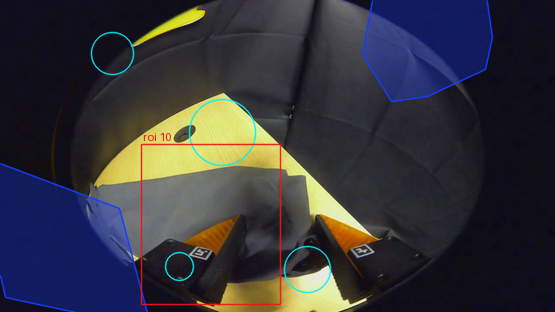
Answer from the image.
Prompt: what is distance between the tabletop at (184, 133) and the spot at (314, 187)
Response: 30.9 cm

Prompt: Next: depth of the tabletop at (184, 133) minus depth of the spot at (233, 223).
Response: 15.3 cm

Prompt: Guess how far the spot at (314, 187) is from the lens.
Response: 18.9 cm

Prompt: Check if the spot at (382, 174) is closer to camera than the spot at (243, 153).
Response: No

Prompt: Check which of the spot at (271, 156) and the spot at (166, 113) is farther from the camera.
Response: The spot at (166, 113)

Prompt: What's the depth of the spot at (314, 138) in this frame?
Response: 54.4 cm

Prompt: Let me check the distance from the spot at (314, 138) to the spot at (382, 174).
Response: 31.3 cm

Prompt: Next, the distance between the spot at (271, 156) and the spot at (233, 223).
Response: 14.1 cm

